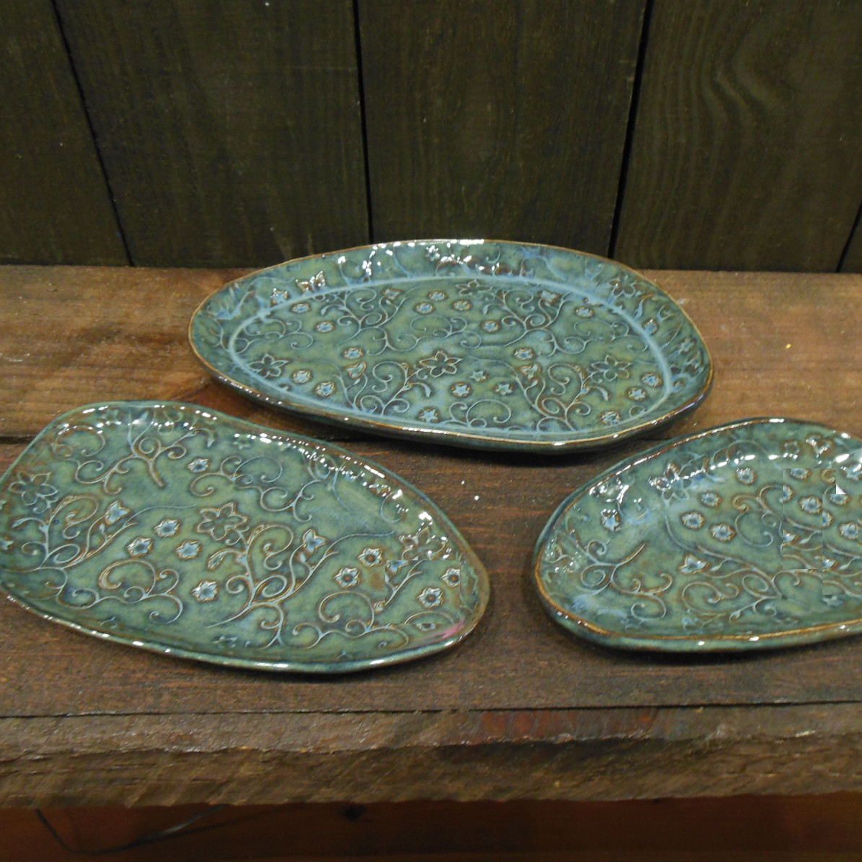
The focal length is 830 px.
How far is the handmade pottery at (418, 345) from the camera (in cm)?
44.7
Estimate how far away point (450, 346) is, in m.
0.435
